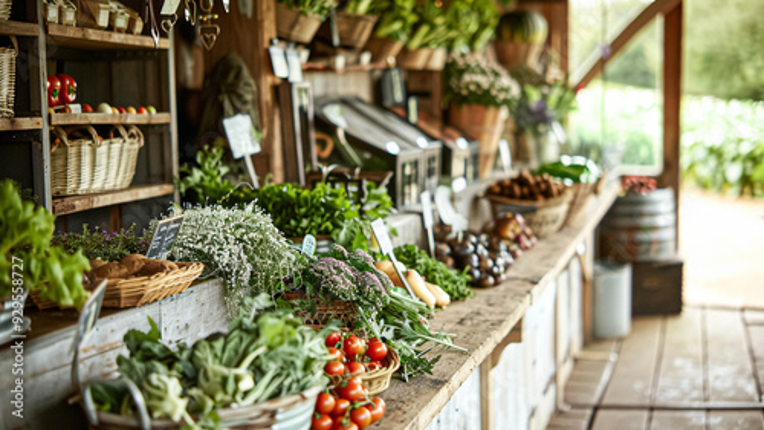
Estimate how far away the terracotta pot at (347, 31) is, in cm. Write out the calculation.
Edges: (321, 24), (370, 33)
True size ≈ 24.9 cm
Size in pixels = √((370 − 321)² + (33 − 24)²) = 50 px
Focal length ≈ 840 px
Distance from the camera = focal length × true size / size in pixels = 840 × 24.9 / 50 = 418.3 cm
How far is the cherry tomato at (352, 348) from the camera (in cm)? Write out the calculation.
Edges: (353, 334), (353, 358)
True size ≈ 6.1 cm
Size in pixels = 358 − 334 = 24 px
Distance from the camera = focal length × true size / size in pixels = 840 × 6.1 / 24 = 213.5 cm
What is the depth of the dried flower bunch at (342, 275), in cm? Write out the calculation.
Edges: (304, 268), (392, 289)
True size ≈ 26.3 cm
Size in pixels = √((392 − 304)² + (289 − 268)²) = 90 px
Distance from the camera = focal length × true size / size in pixels = 840 × 26.3 / 90 = 245.5 cm
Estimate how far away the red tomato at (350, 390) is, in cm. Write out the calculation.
Edges: (336, 390), (367, 390)
True size ≈ 7.1 cm
Size in pixels = 367 − 336 = 31 px
Distance from the camera = focal length × true size / size in pixels = 840 × 7.1 / 31 = 192.4 cm
